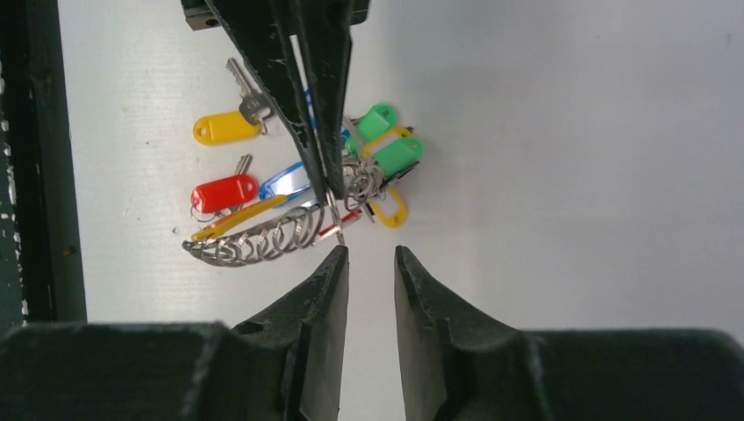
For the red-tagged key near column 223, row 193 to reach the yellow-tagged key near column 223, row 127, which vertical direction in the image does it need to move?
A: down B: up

B: up

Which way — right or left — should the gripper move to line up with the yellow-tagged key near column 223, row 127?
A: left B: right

A: left

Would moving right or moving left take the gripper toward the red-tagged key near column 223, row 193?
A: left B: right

A: left

